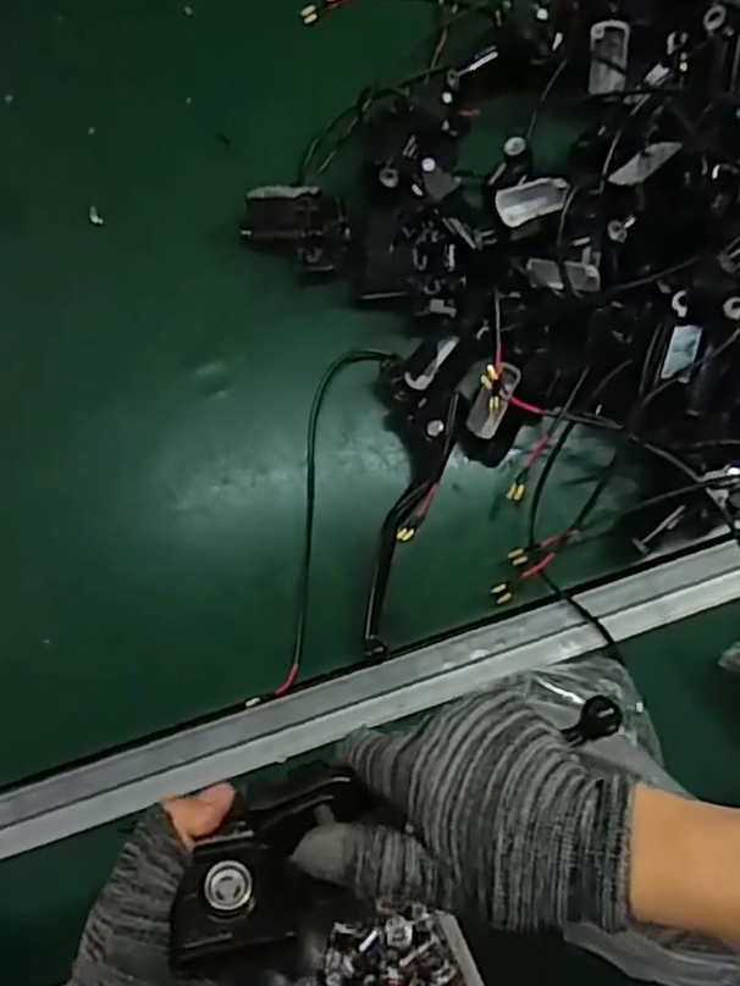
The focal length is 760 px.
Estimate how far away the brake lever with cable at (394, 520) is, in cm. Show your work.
Edge pixels: (348, 350), (291, 689)
Real size ≈ 23.0 cm
Apparent size = √((348 - 291)² + (689 - 350)²) = 344 px
Distance = focal length · real size / apparent size = 760 · 23.0 / 344 = 50.8 cm
